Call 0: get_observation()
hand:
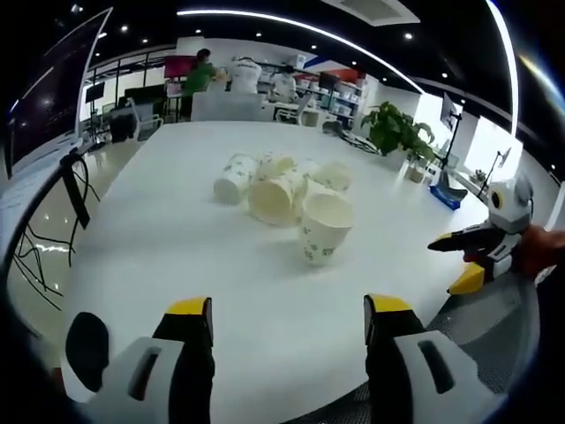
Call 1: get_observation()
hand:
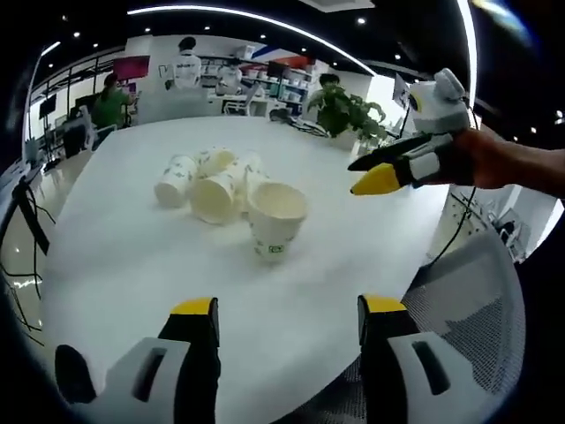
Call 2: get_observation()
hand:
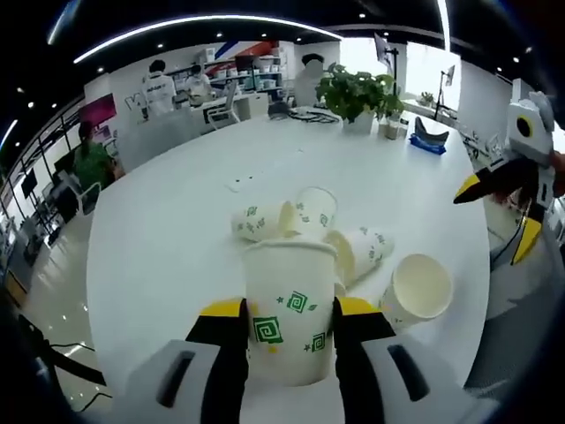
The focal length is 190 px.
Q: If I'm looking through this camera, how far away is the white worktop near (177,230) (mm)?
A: 335 mm
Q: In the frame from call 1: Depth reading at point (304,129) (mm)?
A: 1022 mm
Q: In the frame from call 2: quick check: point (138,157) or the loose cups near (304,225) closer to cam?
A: The loose cups near (304,225)
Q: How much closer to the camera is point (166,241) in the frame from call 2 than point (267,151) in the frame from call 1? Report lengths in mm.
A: 280 mm
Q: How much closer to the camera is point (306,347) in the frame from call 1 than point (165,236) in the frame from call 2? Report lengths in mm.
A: 158 mm
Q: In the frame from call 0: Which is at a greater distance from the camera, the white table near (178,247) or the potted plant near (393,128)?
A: The potted plant
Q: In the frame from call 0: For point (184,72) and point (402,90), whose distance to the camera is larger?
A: Point (402,90)
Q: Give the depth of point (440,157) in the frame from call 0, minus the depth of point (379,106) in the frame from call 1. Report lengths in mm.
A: 813 mm
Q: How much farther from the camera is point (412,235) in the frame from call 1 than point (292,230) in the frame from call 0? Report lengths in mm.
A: 62 mm
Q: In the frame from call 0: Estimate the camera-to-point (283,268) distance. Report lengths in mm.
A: 246 mm
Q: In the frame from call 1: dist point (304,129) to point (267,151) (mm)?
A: 542 mm
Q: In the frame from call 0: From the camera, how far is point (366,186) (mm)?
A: 527 mm
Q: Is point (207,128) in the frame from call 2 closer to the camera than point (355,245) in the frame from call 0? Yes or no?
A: No
